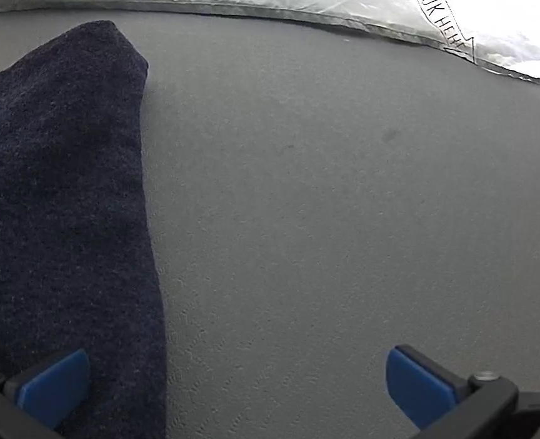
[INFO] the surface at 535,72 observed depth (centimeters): 57.0
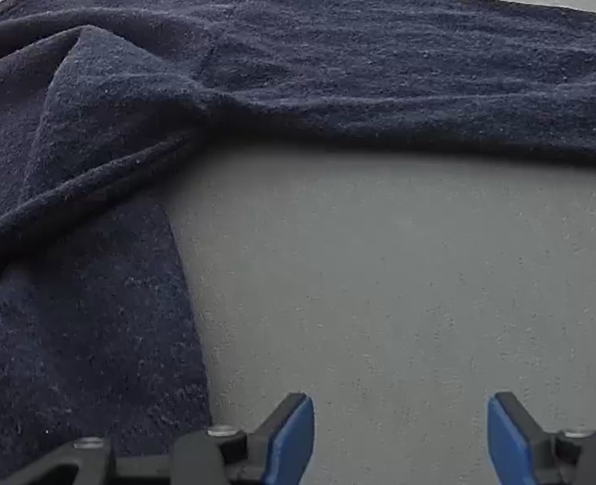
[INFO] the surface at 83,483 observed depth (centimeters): 7.9
